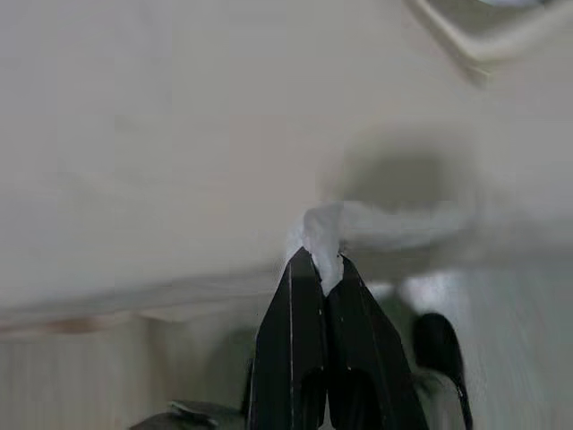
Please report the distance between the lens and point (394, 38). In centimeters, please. about 20.8 cm
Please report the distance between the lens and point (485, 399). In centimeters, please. about 58.9 cm
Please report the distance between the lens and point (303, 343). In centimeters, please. about 6.9 cm
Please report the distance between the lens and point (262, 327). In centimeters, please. about 7.5 cm
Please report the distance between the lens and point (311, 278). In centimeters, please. about 8.4 cm
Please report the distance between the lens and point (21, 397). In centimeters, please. about 94.4 cm
